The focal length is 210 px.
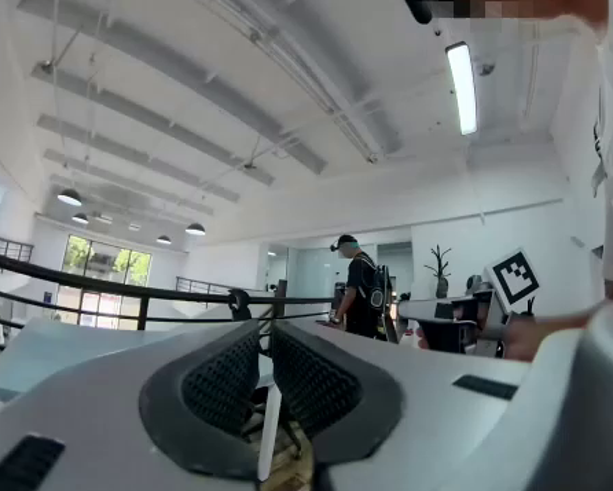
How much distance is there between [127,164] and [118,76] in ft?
8.905

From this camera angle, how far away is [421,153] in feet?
11.065

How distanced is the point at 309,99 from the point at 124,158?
14.338 ft

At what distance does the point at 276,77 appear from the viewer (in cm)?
220.2

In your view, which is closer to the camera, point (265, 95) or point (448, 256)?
point (265, 95)

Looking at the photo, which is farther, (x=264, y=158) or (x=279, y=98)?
(x=264, y=158)

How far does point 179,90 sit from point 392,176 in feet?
12.934

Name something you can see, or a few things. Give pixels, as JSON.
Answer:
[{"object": "table", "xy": [50, 354]}]

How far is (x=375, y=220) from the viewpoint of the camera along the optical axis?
3.694m

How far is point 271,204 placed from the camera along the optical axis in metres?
5.333

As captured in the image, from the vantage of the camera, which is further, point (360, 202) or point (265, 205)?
point (265, 205)

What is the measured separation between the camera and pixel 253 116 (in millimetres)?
2841

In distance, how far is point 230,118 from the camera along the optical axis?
117.13 inches

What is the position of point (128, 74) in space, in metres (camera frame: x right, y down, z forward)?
(-2.535, -2.510, 1.709)

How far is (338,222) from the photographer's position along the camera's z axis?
4.129m

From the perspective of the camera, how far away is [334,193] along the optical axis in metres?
4.322

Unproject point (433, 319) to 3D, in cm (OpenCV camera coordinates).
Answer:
(16.2, 9.5, 24.9)

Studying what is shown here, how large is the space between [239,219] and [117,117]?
414.8 centimetres
